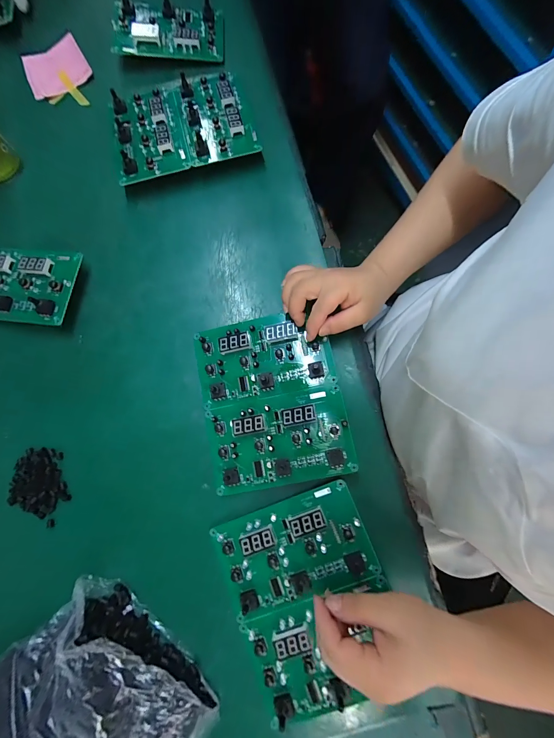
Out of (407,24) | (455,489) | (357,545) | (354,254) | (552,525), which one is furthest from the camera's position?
(354,254)

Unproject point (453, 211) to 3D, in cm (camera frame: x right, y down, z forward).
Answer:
(19.8, -17.7, 33.5)

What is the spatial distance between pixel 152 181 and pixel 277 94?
25.4cm

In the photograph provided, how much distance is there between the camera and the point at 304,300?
1.092 feet

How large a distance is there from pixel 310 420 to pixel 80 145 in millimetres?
523

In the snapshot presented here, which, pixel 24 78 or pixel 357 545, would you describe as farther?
pixel 24 78

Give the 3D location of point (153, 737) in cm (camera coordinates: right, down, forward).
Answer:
(-11.9, 35.5, 28.8)

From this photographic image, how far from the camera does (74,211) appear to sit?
0.430 metres

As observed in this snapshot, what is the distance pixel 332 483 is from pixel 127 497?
0.248m

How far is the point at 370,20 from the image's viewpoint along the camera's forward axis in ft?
2.640

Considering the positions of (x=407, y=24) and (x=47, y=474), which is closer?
(x=47, y=474)

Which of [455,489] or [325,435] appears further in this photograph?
[325,435]

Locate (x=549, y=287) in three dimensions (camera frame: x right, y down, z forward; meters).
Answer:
(0.138, -0.041, 0.151)

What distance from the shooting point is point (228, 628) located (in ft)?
1.071

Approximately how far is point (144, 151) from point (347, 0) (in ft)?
2.785

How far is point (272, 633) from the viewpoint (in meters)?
0.316

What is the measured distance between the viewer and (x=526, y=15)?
60.5cm

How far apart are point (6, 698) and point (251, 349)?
0.427 metres

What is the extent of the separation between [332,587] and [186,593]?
164 millimetres

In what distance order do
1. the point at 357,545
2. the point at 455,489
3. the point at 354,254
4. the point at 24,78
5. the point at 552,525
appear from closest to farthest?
the point at 552,525 → the point at 455,489 → the point at 357,545 → the point at 24,78 → the point at 354,254

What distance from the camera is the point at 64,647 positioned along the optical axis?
0.281 m

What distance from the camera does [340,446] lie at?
33.9cm

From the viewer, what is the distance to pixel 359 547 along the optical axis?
12.55 inches
